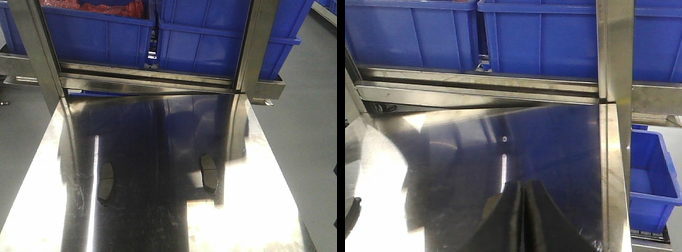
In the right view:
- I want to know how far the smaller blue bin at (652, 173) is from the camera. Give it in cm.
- Roughly 119.0 cm from the viewpoint.
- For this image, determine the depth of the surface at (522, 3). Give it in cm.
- I'd say 66.2 cm.
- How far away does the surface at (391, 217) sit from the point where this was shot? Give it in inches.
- Estimated at 18.5 in.
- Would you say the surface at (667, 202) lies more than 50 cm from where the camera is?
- yes
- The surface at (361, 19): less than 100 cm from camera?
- yes
